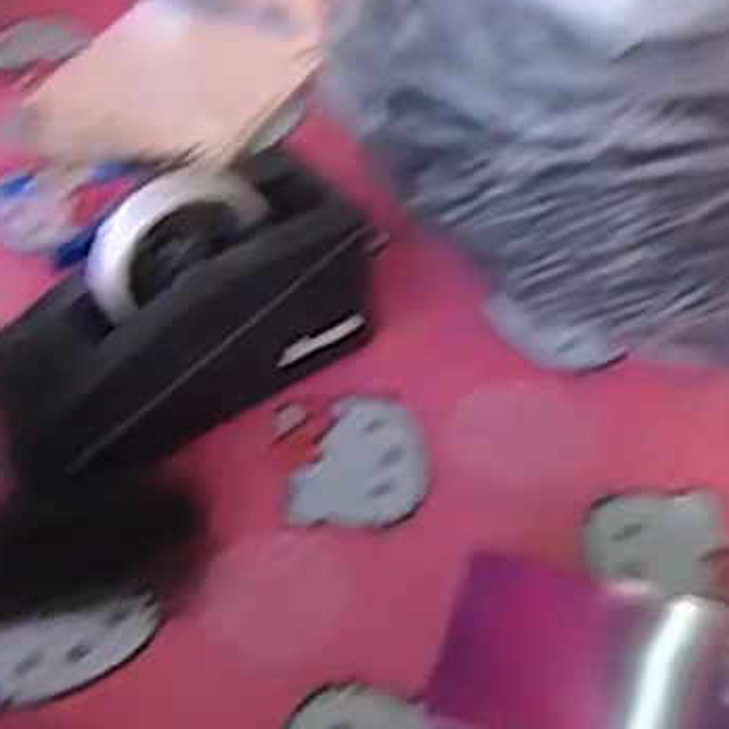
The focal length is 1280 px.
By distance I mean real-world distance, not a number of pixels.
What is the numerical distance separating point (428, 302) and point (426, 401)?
71mm

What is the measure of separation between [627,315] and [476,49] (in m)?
0.158

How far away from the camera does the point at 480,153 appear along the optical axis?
0.637m

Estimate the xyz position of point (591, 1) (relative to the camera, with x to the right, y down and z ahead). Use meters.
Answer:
(0.103, -0.165, 0.568)

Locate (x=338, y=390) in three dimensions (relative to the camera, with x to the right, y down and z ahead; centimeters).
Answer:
(-1.4, 1.3, 66.0)

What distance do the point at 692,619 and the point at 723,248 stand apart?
20.0cm

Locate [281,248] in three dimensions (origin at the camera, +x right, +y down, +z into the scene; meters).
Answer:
(-0.040, -0.056, 0.610)

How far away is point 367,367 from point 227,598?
0.149m

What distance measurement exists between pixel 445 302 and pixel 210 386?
0.154 m

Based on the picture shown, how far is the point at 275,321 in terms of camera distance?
24.52 inches

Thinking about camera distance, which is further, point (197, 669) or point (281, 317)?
point (281, 317)

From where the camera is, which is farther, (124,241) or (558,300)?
(558,300)

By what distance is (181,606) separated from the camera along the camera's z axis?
1.898 ft

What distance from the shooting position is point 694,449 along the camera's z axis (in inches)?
24.48

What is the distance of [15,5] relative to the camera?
35.72 inches

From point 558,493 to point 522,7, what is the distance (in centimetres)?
22.7

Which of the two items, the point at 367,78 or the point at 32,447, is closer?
the point at 32,447

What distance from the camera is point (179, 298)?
59.6 cm

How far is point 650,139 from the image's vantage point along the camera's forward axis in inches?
24.19

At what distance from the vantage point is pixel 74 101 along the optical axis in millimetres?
870

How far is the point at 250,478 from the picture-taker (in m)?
0.624
